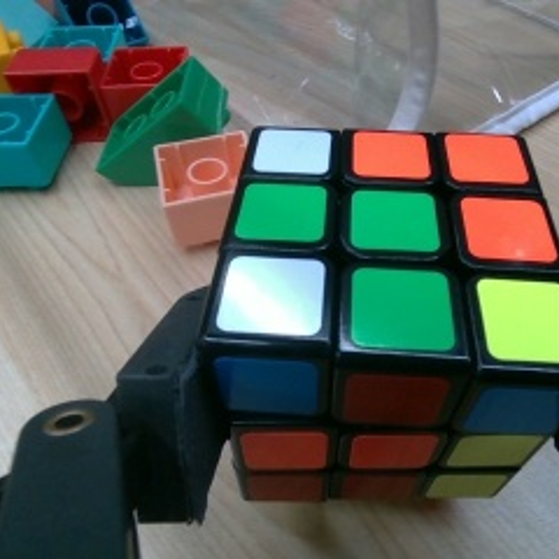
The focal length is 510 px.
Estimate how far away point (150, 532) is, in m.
0.112
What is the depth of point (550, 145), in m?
0.215
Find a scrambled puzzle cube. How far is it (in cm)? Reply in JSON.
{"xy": [394, 306], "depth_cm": 7.2}
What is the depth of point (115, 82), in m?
0.207
